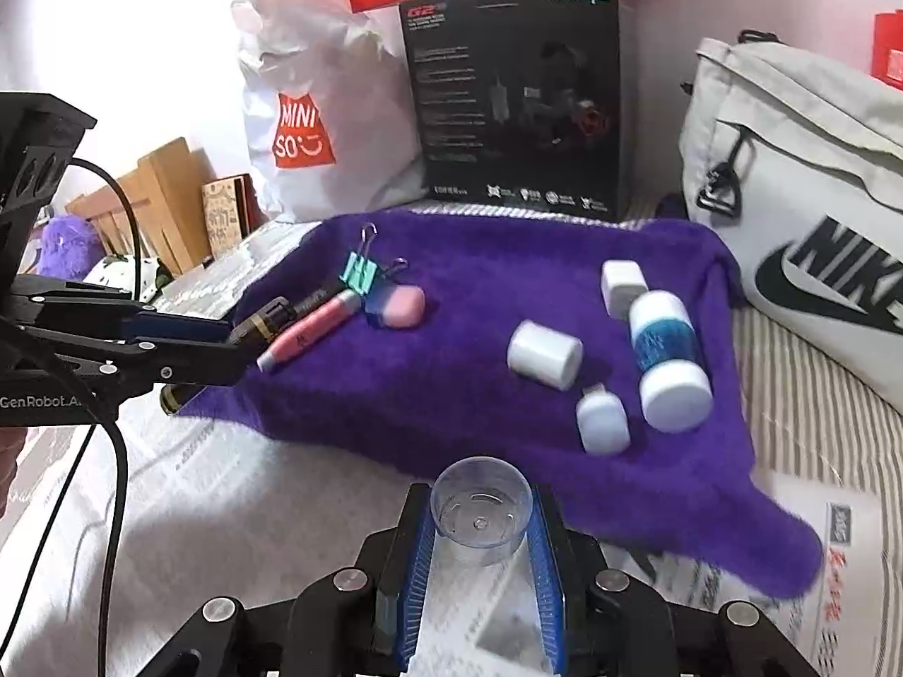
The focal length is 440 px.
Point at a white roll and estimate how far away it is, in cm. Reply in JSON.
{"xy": [541, 354], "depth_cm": 22.1}
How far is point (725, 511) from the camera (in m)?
0.143
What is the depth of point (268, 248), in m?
0.440
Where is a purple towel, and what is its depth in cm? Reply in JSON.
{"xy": [423, 398], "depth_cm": 24.1}
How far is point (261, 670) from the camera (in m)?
0.060
